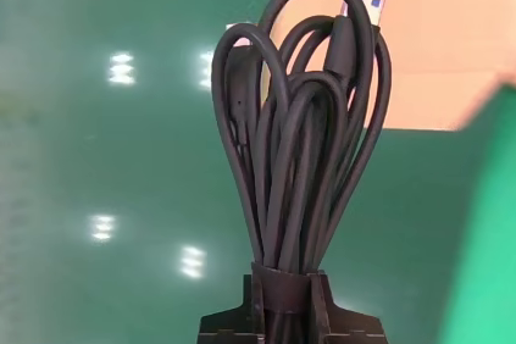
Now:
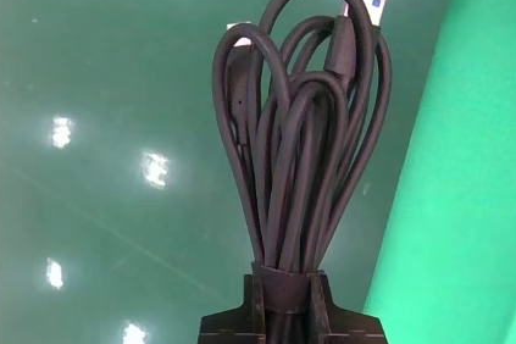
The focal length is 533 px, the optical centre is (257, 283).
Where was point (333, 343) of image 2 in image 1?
on the gripper
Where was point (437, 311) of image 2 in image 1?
out of view
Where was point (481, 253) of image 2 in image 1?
out of view
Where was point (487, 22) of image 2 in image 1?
out of view
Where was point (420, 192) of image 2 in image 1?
[466, 320]
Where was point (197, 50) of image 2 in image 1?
hidden
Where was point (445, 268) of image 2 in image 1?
out of view
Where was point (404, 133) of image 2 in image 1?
[448, 267]
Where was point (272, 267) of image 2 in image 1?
on the gripper
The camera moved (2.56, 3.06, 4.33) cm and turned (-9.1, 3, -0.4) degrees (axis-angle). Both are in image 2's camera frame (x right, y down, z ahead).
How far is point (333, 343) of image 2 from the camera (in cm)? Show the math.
Same point in image 1: it moves with the camera, so can't triangulate
Depth: about 13.2 cm
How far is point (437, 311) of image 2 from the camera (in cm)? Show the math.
Same point in image 1: out of view, so can't triangulate
Depth: about 41.4 cm
